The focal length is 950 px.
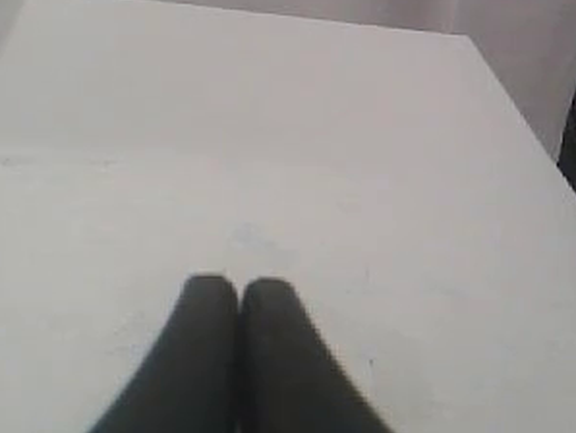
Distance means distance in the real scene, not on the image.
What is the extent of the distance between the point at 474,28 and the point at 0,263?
0.556 m

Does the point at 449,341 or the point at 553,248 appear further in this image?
the point at 553,248

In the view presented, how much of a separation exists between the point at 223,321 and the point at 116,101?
1.678 feet

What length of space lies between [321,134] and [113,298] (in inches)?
8.39

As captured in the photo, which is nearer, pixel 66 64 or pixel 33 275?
pixel 33 275

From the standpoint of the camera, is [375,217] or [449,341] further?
[375,217]

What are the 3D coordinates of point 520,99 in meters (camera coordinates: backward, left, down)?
(-0.915, -0.221, -0.112)

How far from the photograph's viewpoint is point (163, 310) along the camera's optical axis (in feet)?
1.430

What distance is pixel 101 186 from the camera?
51.2cm

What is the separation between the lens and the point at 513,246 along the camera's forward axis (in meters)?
0.529

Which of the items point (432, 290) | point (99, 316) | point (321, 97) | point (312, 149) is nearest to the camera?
point (99, 316)

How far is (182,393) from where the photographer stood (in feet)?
0.290

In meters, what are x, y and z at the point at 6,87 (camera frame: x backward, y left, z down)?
(-0.589, 0.177, -0.080)

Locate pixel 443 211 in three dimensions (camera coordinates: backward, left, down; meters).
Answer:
(-0.547, -0.087, -0.003)

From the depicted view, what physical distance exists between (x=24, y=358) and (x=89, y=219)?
0.104 m

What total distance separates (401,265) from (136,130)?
18.1cm

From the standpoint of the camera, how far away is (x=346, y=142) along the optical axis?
59.9 centimetres

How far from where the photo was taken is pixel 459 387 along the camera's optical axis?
0.428 metres

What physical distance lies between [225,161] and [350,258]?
10.5 cm

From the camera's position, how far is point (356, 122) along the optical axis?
2.046 feet

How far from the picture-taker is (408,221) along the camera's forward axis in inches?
20.98

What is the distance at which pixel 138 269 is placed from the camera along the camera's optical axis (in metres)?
0.458

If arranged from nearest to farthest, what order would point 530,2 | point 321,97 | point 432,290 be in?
point 432,290, point 321,97, point 530,2
